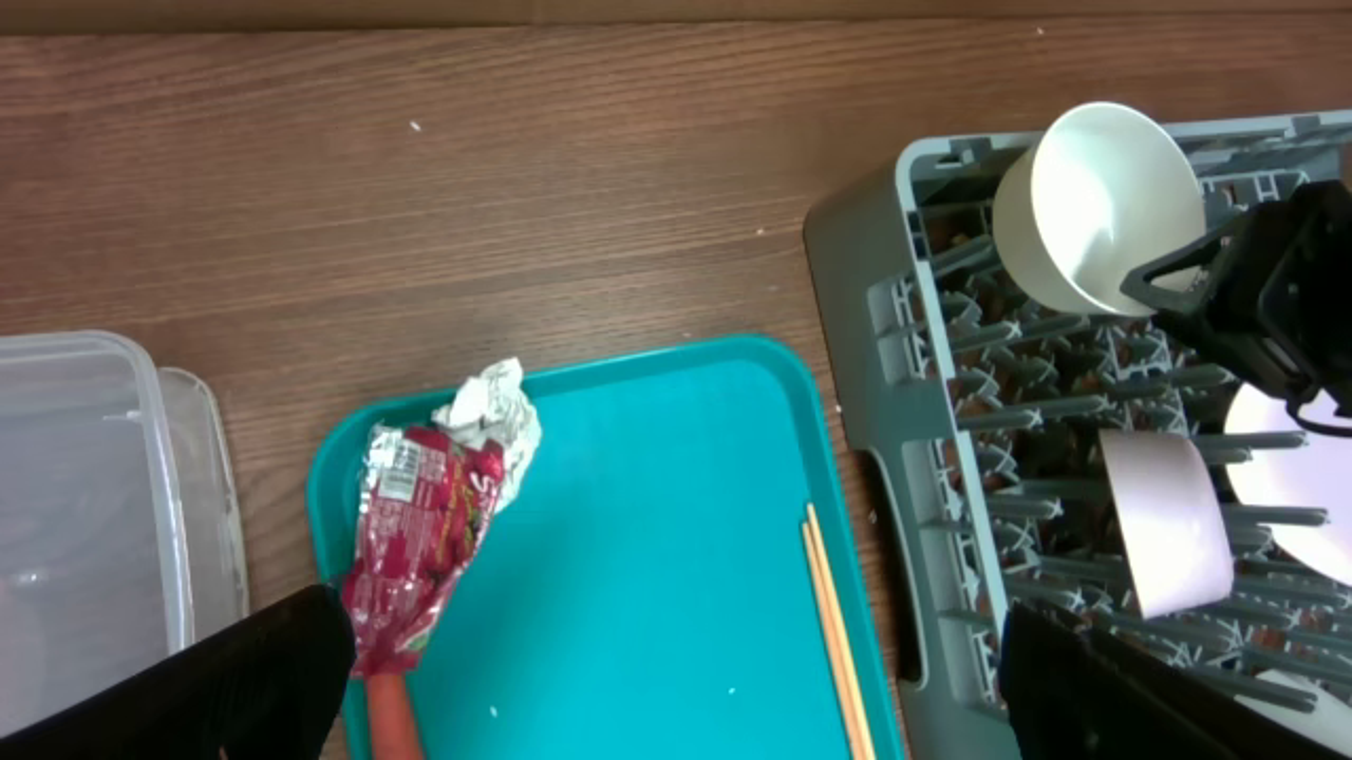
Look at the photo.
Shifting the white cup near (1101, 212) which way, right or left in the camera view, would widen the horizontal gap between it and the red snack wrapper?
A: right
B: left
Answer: A
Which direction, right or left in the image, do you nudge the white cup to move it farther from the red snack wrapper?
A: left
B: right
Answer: B
